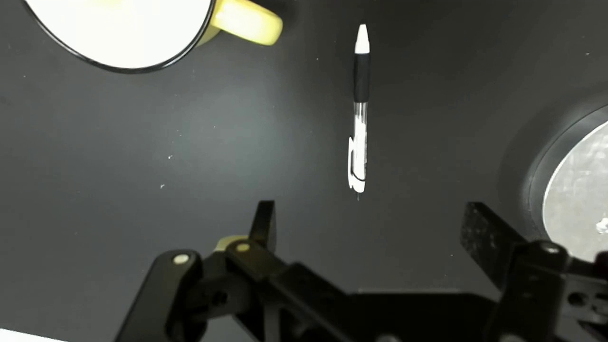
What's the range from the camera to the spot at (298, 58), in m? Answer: 0.256 m
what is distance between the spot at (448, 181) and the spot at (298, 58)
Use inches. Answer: 6.5 in
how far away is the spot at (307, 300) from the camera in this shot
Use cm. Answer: 8.4 cm
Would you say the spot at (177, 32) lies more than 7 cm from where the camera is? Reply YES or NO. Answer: YES
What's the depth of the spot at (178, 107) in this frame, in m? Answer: 0.270 m
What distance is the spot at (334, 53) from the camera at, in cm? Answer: 25.5 cm
